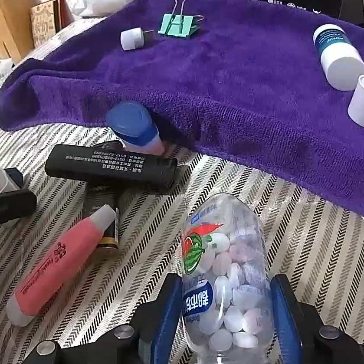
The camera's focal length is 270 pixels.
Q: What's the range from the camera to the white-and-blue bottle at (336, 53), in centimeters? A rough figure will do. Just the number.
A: 17
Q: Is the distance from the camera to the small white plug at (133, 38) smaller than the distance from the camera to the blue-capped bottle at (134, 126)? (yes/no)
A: No
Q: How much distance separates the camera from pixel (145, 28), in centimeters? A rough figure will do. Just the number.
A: 28
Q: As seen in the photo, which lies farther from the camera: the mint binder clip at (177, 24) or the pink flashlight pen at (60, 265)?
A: mint binder clip
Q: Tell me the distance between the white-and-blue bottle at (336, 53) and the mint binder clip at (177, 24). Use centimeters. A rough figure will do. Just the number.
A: 17
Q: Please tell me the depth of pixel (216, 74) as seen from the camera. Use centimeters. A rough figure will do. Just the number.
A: 21
